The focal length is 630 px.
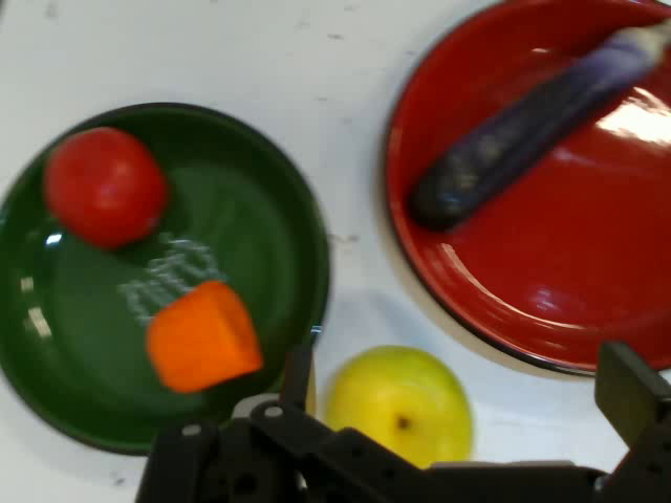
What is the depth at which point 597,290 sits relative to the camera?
396 millimetres

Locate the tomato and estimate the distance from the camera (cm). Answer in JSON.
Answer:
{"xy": [104, 188], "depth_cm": 37.3}

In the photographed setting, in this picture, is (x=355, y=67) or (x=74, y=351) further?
(x=355, y=67)

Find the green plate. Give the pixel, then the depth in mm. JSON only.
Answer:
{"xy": [64, 377], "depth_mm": 401}

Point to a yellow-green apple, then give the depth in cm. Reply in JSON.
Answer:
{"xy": [404, 405], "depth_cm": 33.8}

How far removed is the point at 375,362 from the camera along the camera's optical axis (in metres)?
0.348

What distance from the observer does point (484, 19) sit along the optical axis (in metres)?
0.404

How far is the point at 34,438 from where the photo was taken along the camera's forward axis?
0.405 meters

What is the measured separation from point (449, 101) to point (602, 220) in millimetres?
125

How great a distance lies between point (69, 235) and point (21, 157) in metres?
0.077

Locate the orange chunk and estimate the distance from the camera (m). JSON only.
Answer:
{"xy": [203, 336], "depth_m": 0.353}

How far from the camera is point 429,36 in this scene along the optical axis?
17.83 inches

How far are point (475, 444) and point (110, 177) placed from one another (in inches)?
10.56

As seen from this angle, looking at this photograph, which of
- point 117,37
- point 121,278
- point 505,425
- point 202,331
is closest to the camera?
point 202,331

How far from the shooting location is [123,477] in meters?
0.394

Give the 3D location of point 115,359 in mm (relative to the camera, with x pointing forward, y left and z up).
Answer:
(408, 141, -70)

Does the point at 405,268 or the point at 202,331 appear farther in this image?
the point at 405,268

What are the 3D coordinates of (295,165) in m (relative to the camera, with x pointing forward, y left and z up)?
(0.401, 0.026, 0.054)

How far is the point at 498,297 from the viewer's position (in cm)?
39.9

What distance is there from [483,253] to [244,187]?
0.163 metres

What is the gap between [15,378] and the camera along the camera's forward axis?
0.383m
